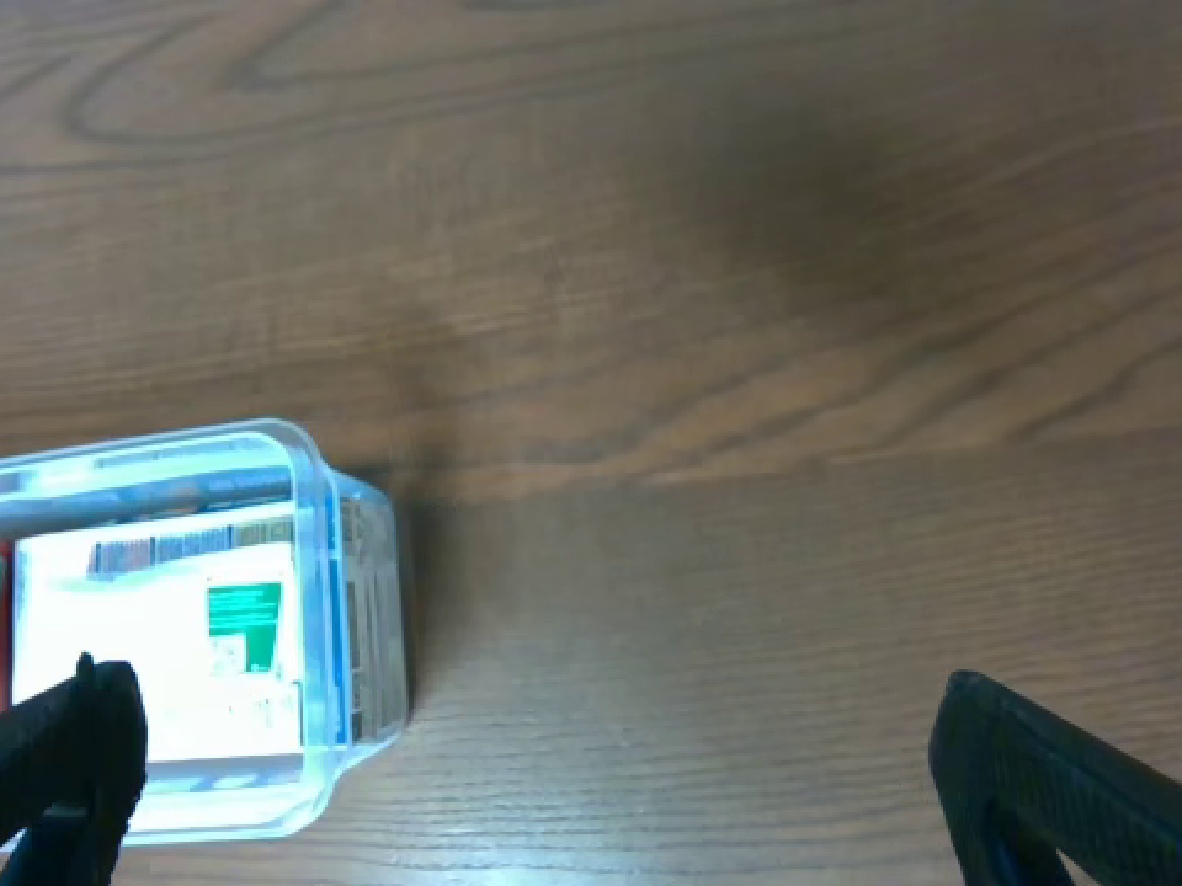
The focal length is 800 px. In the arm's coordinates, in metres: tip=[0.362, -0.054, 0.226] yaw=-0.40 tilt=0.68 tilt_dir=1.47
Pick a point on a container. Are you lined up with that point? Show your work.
Container: at (203, 468)
Going straight down, the gripper lands at: (673, 651)
Error right in the picture ≈ -0.166 m
Error up in the picture ≈ 0.066 m
Picture right, in the arm's axes = (cos(yaw), sin(yaw)) = (cos(-0.40), sin(-0.40)) = (0.921, -0.389)
Picture up, in the arm's axes = (-sin(yaw), cos(yaw)) = (0.389, 0.921)
Move = error right × picture right + error up × picture up = -0.166 × (0.921, -0.389) + 0.066 × (0.389, 0.921) = (-0.127, 0.125) m
New position = tip + move = (0.362, -0.054) + (-0.127, 0.125) = (0.235, 0.071) m
Distance to move = √((-0.127)² + 0.125²) = 0.178 m
Lined up (within 0.02 m)? 0.178 ≥ 0.02, so no
